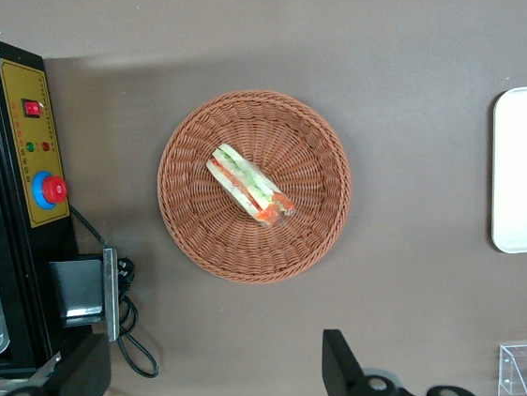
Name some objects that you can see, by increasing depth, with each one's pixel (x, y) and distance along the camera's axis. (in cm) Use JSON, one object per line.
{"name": "wrapped sandwich", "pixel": [257, 195], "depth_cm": 49.7}
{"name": "brown wicker basket", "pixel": [293, 144], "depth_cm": 58.1}

